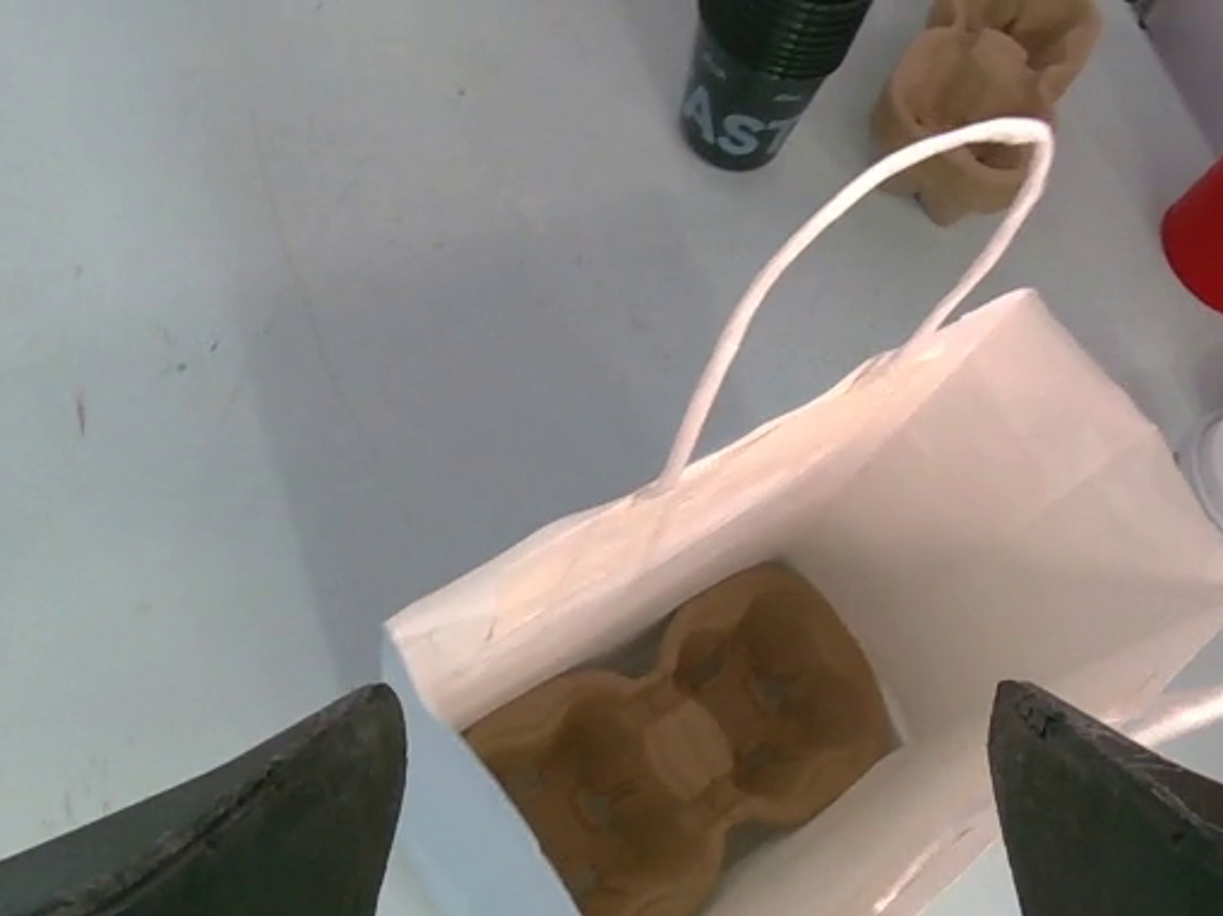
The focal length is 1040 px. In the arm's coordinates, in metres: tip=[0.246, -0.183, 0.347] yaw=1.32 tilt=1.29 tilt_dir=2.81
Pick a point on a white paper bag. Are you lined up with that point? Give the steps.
White paper bag: at (967, 491)
Spot straight below the gripper: (486, 909)
Offset right in the image ~ 0.141 m
Offset up in the image ~ 0.129 m
Image right, in the arm's axes = (cos(yaw), sin(yaw)) = (cos(1.32), sin(1.32)) = (0.248, 0.969)
Image up, in the arm's axes = (-sin(yaw), cos(yaw)) = (-0.969, 0.248)
Move = offset right * image right + offset up * image up = 0.141 * (0.248, 0.969) + 0.129 * (-0.969, 0.248) = (-0.090, 0.169) m
Goal = tip + move = (0.246, -0.183) + (-0.090, 0.169) = (0.156, -0.014) m
Distance to move = sqrt((-0.090)**2 + 0.169**2) = 0.191 m
Lined up (within 0.02 m)? 0.191 >= 0.02, so no
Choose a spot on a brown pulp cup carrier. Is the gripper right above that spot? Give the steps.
Brown pulp cup carrier: at (690, 751)
Spot straight below the gripper: (486, 909)
Offset right in the image ~ 0.070 m
Offset up in the image ~ 0.056 m
Image right, in the arm's axes = (cos(yaw), sin(yaw)) = (cos(1.32), sin(1.32)) = (0.248, 0.969)
Image up, in the arm's axes = (-sin(yaw), cos(yaw)) = (-0.969, 0.248)
Move = offset right * image right + offset up * image up = 0.070 * (0.248, 0.969) + 0.056 * (-0.969, 0.248) = (-0.037, 0.082) m
Goal = tip + move = (0.246, -0.183) + (-0.037, 0.082) = (0.209, -0.101) m
Distance to move = sqrt((-0.037)**2 + 0.082**2) = 0.090 m
Lined up (within 0.02 m)? 0.090 >= 0.02, so no
